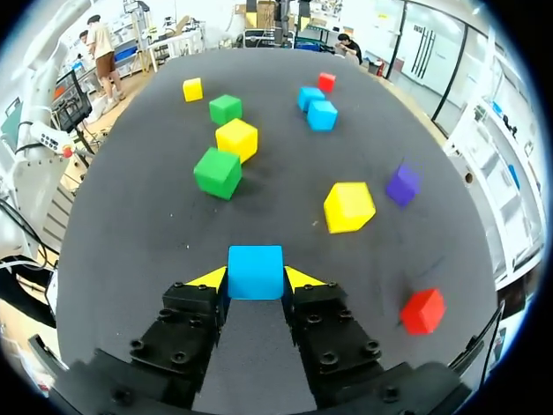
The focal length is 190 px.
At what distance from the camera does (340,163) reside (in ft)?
0.660

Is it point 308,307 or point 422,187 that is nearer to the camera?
point 308,307

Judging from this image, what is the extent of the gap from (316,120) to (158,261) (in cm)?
23.3

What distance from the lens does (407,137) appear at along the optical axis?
262 mm

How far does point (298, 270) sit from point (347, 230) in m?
0.056

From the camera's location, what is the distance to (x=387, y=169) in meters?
0.208

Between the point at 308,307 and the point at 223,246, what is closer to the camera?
the point at 308,307

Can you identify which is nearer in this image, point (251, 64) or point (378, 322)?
point (378, 322)

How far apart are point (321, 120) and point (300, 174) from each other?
0.090m

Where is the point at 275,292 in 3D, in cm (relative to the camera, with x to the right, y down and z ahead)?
(0.0, 4.4, 8.9)

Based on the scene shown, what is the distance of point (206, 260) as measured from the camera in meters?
0.134

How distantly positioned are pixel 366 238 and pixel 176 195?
0.183 m

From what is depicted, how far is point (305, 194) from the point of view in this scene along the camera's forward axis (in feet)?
0.572

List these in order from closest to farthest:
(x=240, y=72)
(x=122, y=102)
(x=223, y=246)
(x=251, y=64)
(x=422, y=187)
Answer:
(x=223, y=246) → (x=422, y=187) → (x=240, y=72) → (x=251, y=64) → (x=122, y=102)

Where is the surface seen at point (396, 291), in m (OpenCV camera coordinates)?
(0.112, 0.077, 0.133)

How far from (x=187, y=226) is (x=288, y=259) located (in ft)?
0.292

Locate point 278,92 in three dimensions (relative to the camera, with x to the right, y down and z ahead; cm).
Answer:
(0.6, -19.7, 27.8)

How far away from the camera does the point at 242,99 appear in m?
0.258

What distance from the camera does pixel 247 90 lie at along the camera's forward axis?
27.7 centimetres

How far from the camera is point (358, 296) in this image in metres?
0.130

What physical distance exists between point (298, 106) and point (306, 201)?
175mm

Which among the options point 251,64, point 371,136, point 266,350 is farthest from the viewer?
point 251,64

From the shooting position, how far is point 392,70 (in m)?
2.803
